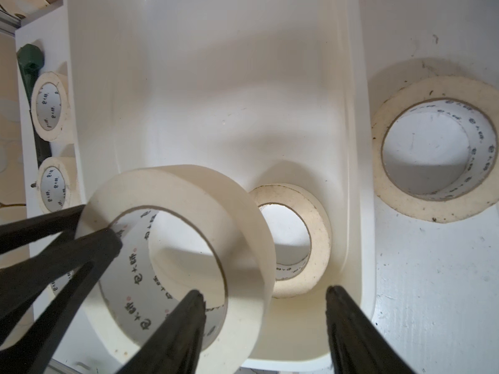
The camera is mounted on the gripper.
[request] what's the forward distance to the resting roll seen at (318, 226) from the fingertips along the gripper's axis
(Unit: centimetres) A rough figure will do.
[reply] 11 centimetres.
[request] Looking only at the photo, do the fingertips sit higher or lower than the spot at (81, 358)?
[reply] Higher.
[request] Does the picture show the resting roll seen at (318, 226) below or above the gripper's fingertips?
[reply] Above.
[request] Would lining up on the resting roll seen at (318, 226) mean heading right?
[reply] Yes.
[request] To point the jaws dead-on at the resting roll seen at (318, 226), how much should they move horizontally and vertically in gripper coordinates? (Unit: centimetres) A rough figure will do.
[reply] Right by 6 centimetres, down by 4 centimetres.
